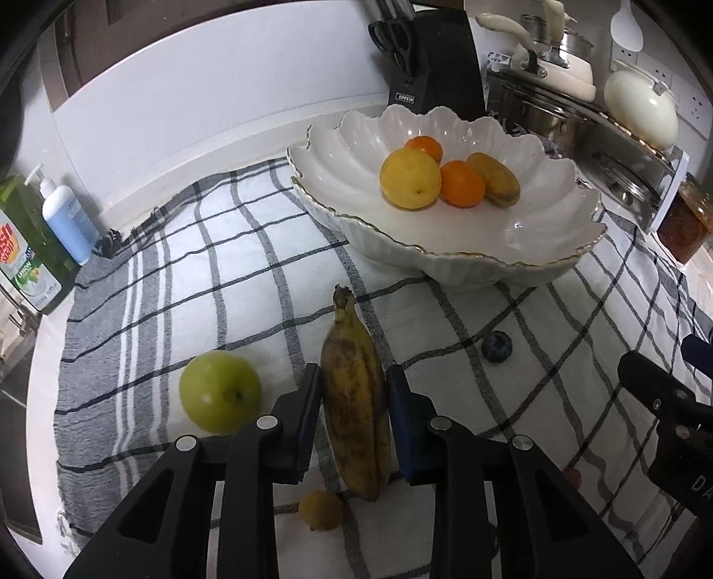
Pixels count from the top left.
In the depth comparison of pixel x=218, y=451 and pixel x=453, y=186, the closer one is pixel x=218, y=451.
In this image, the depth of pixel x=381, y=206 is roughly 0.247 metres.
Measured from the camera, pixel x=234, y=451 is 0.060 metres away.
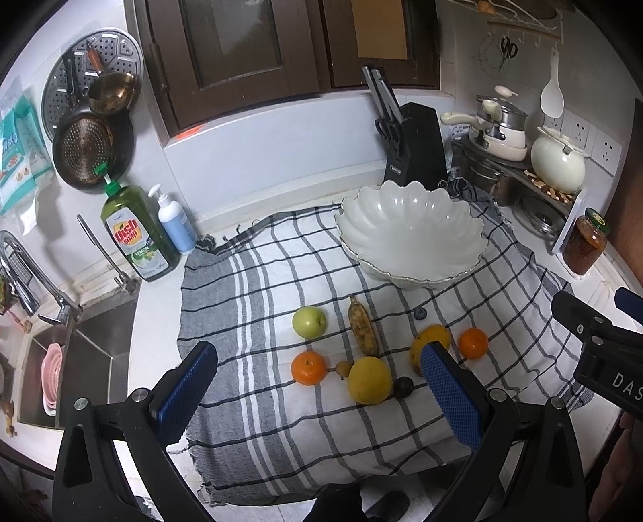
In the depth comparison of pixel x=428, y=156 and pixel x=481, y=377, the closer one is pixel x=481, y=377.
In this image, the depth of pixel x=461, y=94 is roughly 0.497 metres.
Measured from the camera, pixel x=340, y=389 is 0.305 metres away.
